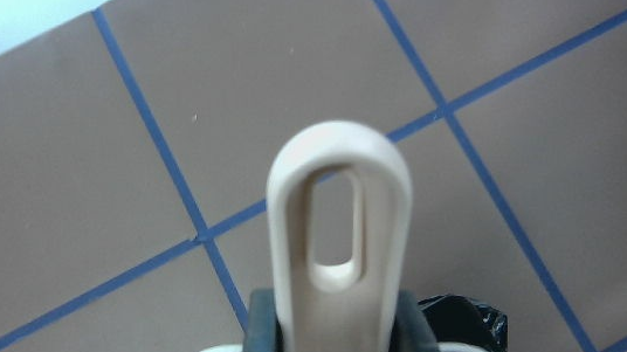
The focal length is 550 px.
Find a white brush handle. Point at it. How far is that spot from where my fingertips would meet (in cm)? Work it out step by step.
Where the fingertips would meet: at (333, 314), depth ≈ 15.9 cm
White brush handle: at (336, 310), depth ≈ 14.9 cm
Forward = object depth - fingertip depth = 14.9 - 15.9 = -1.0 cm
Right of the fingertips ≈ 0.0 cm
Down from the fingertips ≈ -0.4 cm
Straight-line distance = √(forward² + right² + down²) = √((-1.0)² + 0.0² + (-0.4)²) = 1.1 cm
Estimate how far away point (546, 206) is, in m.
0.466
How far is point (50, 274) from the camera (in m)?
0.467
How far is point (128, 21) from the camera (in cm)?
51.6
